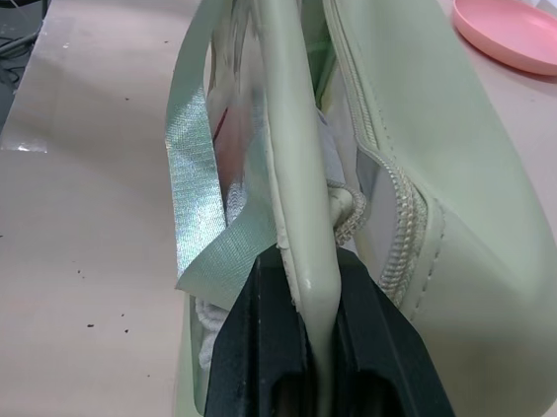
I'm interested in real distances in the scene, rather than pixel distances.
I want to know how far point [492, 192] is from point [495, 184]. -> approx. 0.004 meters
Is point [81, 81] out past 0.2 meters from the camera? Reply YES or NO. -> YES
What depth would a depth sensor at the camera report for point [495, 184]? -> approx. 0.097 meters
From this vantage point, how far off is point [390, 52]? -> approx. 0.125 meters
